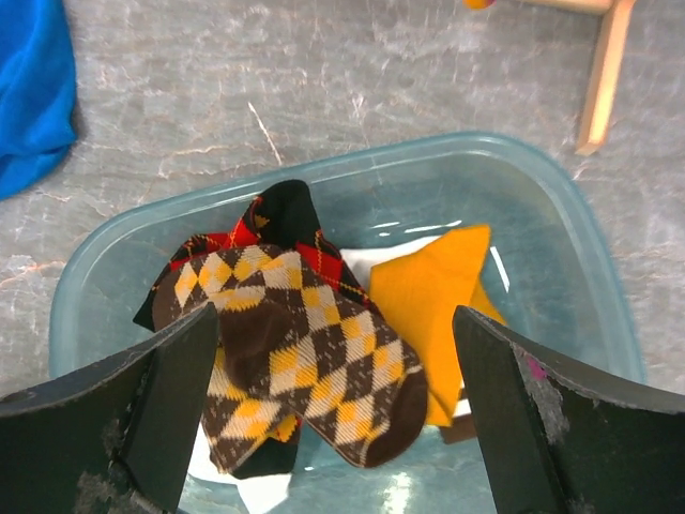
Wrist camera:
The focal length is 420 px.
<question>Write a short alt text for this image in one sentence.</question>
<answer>An open gripper reaches over a clear bin of colorful sock-like fabric on a grey stone-look surface.</answer>
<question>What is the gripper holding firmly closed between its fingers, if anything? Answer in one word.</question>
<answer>Nothing</answer>
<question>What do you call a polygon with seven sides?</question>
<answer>A heptagon</answer>
<question>Estimate the camera's range to the mustard sock seen at 428,288. Roughly is fine.</question>
<answer>30 cm</answer>
<question>How far does point 359,332 sit from the mustard sock seen at 428,288? Roughly is fine.</question>
<answer>8 cm</answer>
<question>How far is point 359,332 from me, looking through this camera? Roughly is fine.</question>
<answer>25 cm</answer>
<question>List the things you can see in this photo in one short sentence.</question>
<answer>There is a clear plastic bin with patterned, mustard and white fabric items inside, a blue cloth, part of a wooden object, and two dark gripper fingers.</answer>
<question>depth of point 627,287
Roughly is fine.</question>
<answer>33 cm</answer>
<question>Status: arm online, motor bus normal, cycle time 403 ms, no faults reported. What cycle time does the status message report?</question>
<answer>403 ms</answer>
